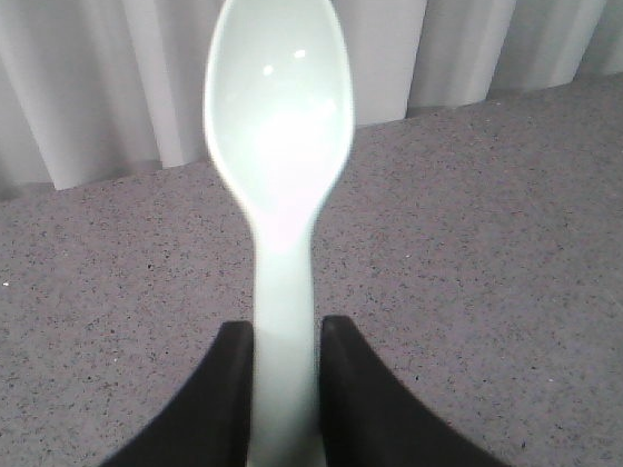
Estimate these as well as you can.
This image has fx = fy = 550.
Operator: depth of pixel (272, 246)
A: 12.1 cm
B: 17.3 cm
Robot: A: 12.1 cm
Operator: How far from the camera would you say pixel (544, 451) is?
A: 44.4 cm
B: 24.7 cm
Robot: A: 44.4 cm
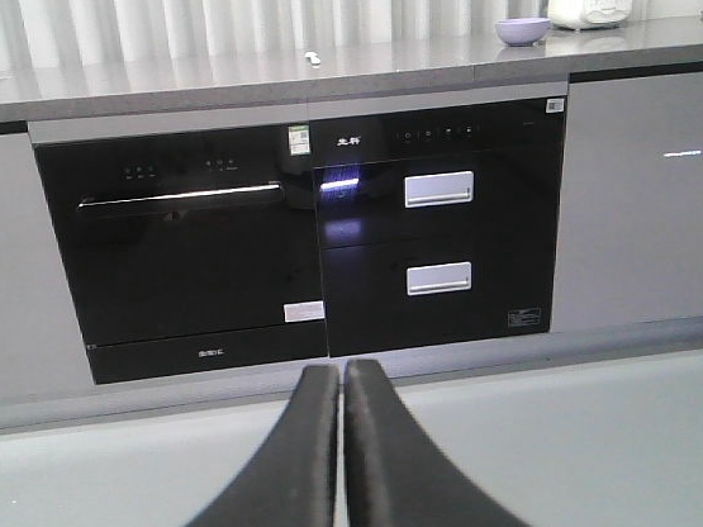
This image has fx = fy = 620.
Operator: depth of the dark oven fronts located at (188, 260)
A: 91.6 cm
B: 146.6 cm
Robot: B: 146.6 cm
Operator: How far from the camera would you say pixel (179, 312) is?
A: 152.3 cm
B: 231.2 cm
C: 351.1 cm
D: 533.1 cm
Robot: A: 152.3 cm
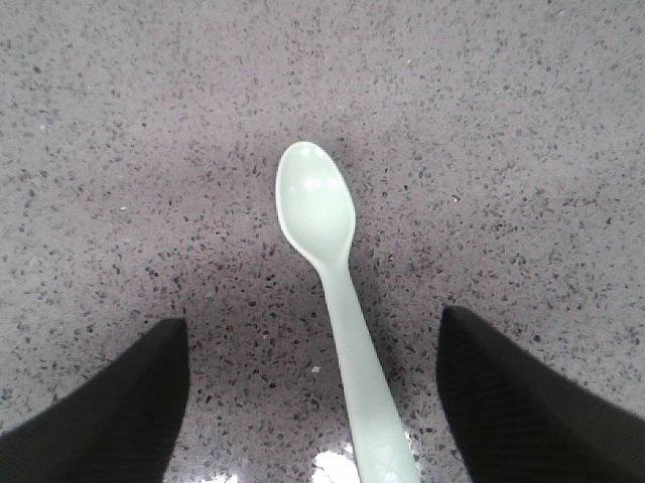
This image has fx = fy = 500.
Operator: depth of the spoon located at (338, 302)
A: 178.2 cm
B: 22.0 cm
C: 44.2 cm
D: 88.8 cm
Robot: B: 22.0 cm
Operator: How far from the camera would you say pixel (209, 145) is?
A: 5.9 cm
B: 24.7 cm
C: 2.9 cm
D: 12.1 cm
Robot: B: 24.7 cm
